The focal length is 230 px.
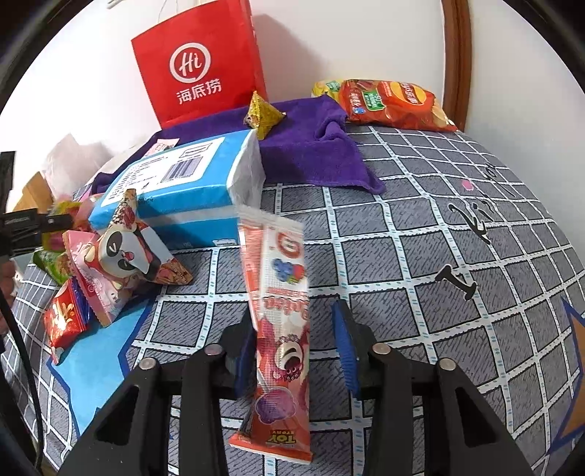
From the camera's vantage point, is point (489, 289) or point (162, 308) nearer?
point (489, 289)

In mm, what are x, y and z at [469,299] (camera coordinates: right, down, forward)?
(106, 31, 105)

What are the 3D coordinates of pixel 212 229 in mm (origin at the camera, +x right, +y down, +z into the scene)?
(-59, -14, 149)

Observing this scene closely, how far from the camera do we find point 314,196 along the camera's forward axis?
192mm

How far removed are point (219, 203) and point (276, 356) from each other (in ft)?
0.309

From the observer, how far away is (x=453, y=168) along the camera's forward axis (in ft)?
0.669

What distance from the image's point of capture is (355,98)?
274 mm

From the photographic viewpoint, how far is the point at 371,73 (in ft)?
1.261

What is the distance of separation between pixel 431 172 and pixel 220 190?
0.676 feet

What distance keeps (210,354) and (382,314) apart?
91 mm

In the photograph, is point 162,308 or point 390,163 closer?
point 162,308

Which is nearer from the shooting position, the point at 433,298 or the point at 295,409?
the point at 295,409

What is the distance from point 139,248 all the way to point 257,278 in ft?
0.280

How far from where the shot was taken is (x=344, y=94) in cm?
29.0

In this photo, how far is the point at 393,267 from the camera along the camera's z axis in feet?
0.441

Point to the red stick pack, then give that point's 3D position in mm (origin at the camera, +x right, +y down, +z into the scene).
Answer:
[280, 322], at (-7, 31, 92)

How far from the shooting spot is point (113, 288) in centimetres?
11.5

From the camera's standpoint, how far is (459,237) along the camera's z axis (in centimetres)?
13.8

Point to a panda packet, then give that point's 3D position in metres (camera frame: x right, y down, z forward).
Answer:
(124, 253), at (-0.106, 0.002, 0.109)
